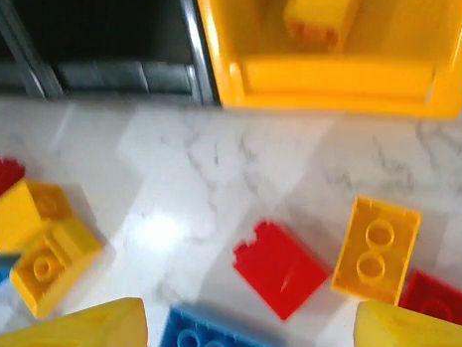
Which is farther from the gripper's fingertips, the bin at [407, 2] or the flat yellow brick at [377, 248]?
bin

I need the flat yellow brick at [377, 248] at the red brick at [280, 268]. Do I move it left or right in the picture?
left

To reach the bin at [407, 2], which vertical direction in the picture must the red brick at [280, 268] travel?
up

